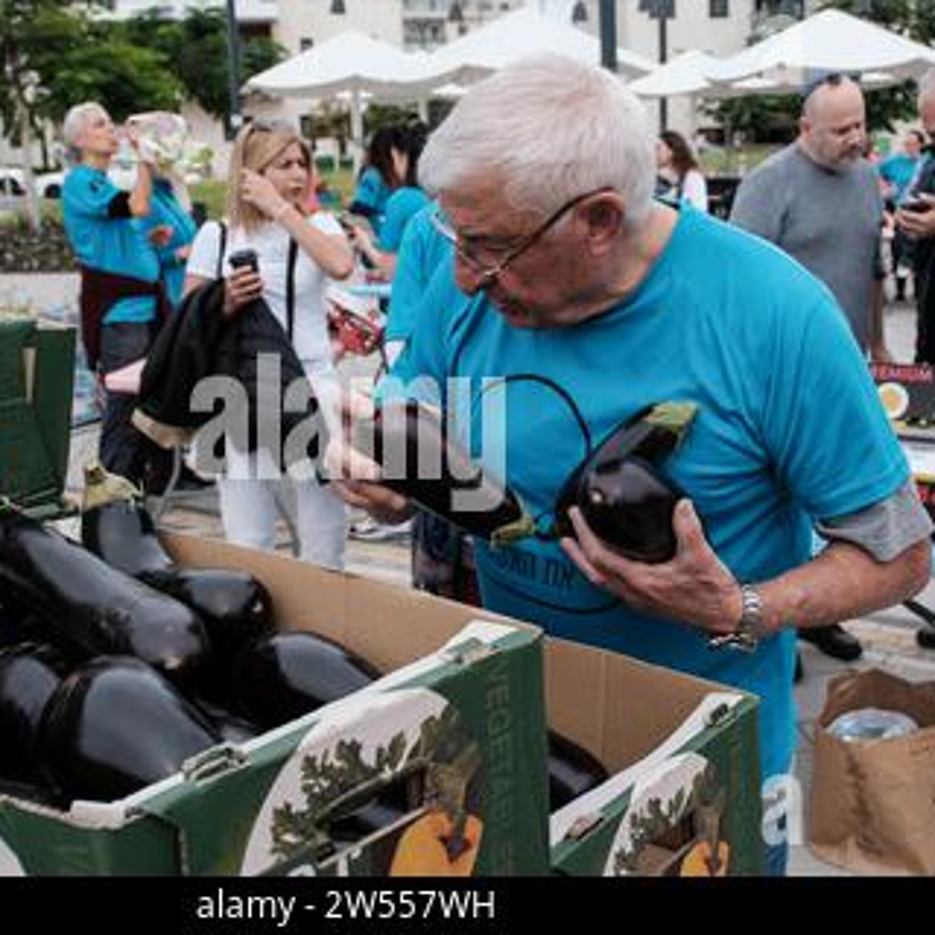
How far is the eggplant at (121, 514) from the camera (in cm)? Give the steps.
Opposite edges: (89, 467), (139, 578)
Physical span ≈ 17.0 cm
Apparent span = √((139 - 89)² + (578 - 467)²) = 122 px
Focal length ≈ 1380 px
Depth = focal length × physical span / apparent span = 1380 × 17.0 / 122 = 192.3 cm
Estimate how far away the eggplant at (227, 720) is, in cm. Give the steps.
Opposite edges: (191, 701), (257, 736)
Physical span ≈ 8.3 cm
Apparent span = √((257 - 191)² + (736 - 701)²) = 75 px
Depth = focal length × physical span / apparent span = 1380 × 8.3 / 75 = 152.7 cm
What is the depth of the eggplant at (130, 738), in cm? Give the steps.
Opposite edges: (40, 738), (220, 739)
Physical span ≈ 17.9 cm
Apparent span = √((220 - 40)² + (739 - 738)²) = 180 px
Depth = focal length × physical span / apparent span = 1380 × 17.9 / 180 = 137.2 cm
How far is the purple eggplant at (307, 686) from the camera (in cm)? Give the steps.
Opposite edges: (241, 712), (363, 659)
Physical span ≈ 15.1 cm
Apparent span = √((363 - 241)² + (712 - 659)²) = 133 px
Depth = focal length × physical span / apparent span = 1380 × 15.1 / 133 = 156.7 cm
